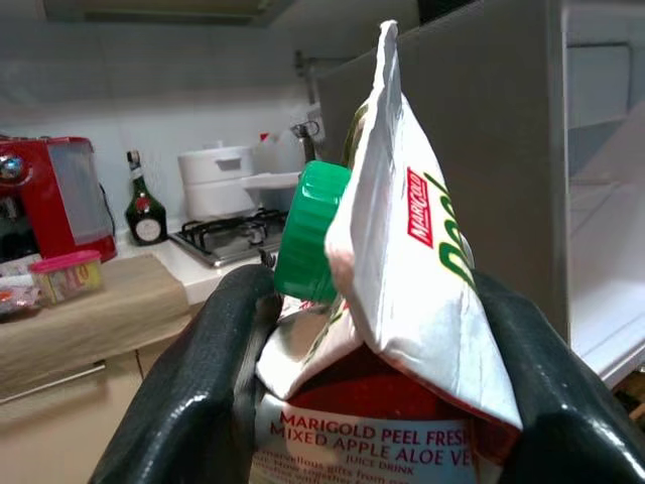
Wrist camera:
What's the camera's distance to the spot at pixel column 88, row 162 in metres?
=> Looks like 0.894 metres.
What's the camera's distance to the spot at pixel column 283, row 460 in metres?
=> Looks like 0.067 metres.
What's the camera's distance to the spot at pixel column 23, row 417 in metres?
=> Looks like 0.575 metres.
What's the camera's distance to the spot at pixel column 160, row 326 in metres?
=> Looks like 0.633 metres.
